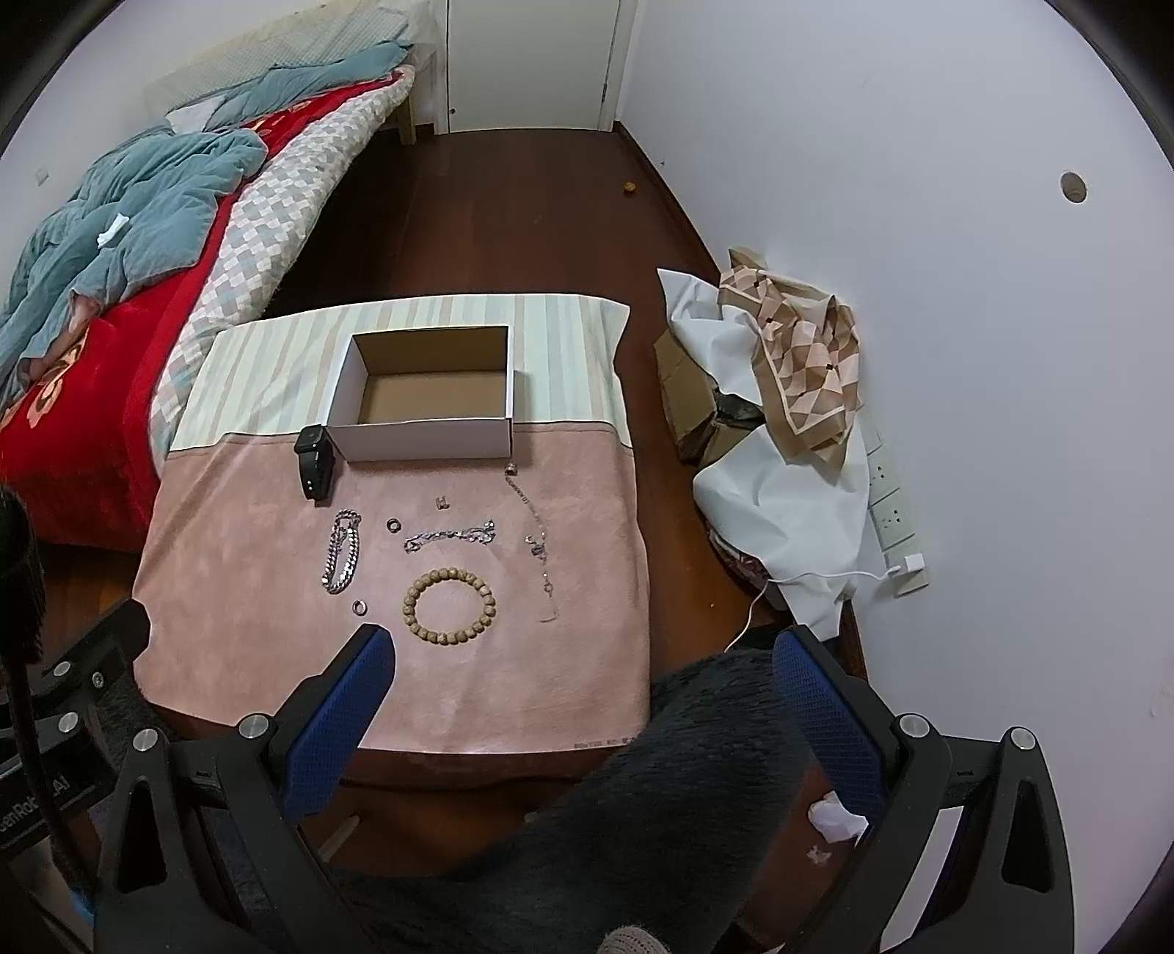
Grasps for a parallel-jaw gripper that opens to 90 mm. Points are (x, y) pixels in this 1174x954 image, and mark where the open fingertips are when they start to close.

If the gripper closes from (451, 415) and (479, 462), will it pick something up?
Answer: Yes

